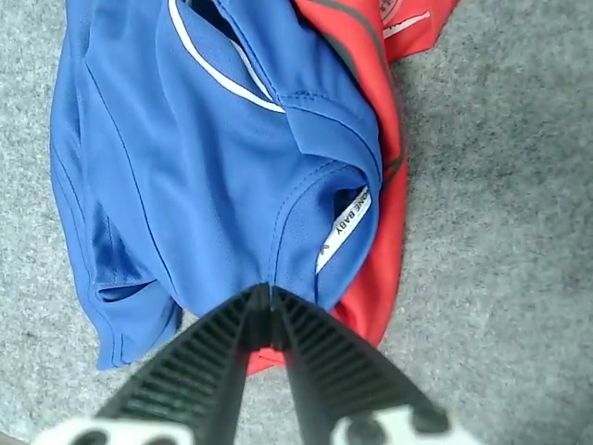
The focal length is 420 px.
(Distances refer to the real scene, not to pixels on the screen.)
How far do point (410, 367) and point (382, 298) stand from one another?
1.88 inches

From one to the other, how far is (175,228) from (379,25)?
0.415ft

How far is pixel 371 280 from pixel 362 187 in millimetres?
49

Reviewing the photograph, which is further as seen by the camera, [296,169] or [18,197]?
[18,197]

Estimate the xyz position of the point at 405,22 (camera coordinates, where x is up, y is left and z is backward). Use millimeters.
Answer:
(94, -52, -197)

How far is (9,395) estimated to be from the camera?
284 mm

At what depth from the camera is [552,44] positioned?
0.661ft

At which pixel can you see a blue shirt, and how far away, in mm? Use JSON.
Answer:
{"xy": [213, 167], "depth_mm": 181}

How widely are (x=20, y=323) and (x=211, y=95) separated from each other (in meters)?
0.213

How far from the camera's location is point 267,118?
0.600 ft

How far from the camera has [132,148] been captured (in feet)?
0.642

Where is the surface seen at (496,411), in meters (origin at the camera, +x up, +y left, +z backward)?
(-0.101, -0.109, -0.227)

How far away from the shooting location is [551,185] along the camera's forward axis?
0.209m

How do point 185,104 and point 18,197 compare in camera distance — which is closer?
point 185,104

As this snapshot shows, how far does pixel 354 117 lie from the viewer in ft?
0.574

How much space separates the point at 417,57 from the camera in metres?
0.213

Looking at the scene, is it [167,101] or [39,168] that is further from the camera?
[39,168]

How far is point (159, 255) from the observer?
7.89 inches
